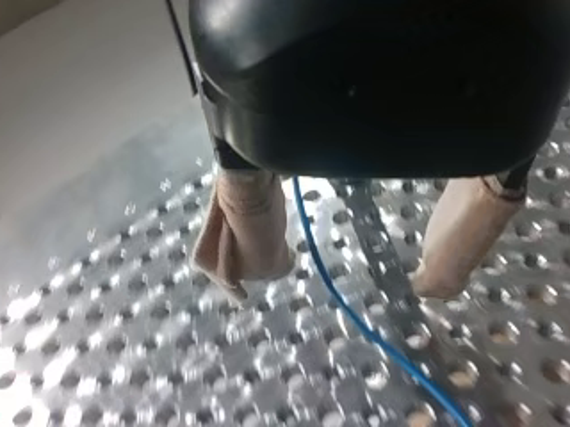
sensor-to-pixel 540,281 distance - 18.1 centimetres
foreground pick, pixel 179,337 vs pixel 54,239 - pixel 179,337
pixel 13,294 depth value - 24.1 centimetres
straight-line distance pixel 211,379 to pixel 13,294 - 10.6 centimetres
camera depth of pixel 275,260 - 14.1 centimetres
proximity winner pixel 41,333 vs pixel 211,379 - pixel 211,379
